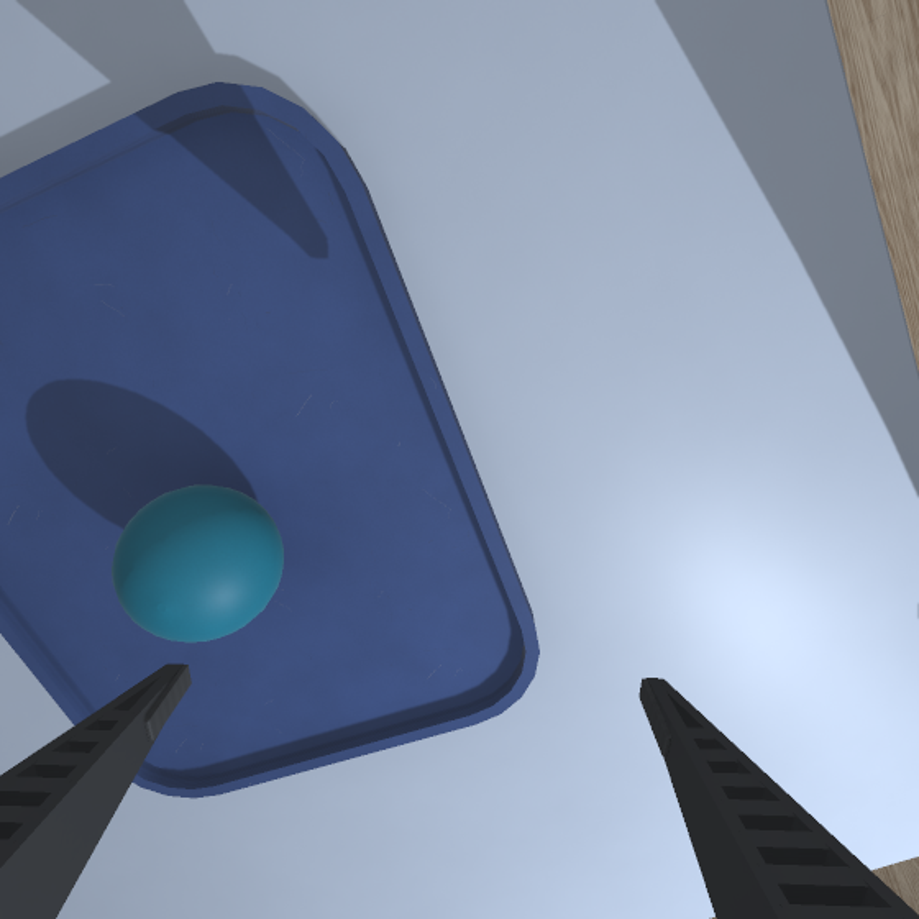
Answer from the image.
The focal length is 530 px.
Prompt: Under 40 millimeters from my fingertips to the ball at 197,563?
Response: No

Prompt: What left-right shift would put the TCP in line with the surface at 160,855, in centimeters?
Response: Left: 16.0 centimeters

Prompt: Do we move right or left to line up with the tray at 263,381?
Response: Left

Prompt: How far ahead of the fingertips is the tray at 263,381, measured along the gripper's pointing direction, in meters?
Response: 0.101 meters

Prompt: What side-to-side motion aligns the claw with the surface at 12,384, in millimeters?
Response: Left: 163 millimeters

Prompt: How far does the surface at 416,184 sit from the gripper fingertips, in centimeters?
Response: 15.6 centimeters

